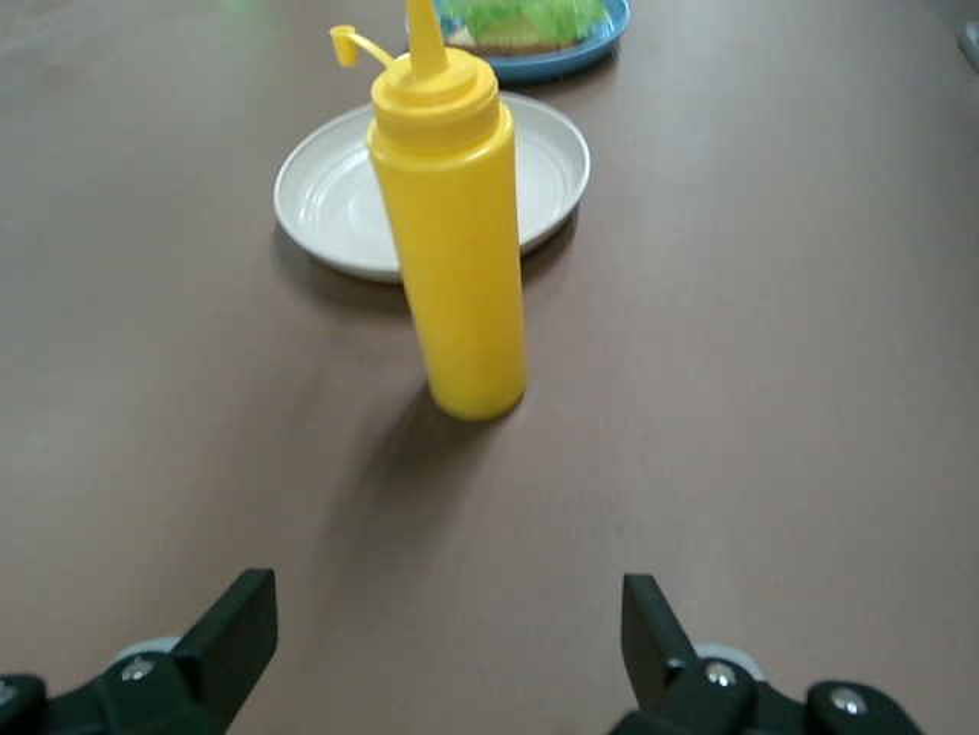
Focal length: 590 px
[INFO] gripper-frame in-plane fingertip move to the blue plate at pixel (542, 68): 0.05 m to the right / 0.26 m up
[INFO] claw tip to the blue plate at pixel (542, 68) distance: 0.42 m
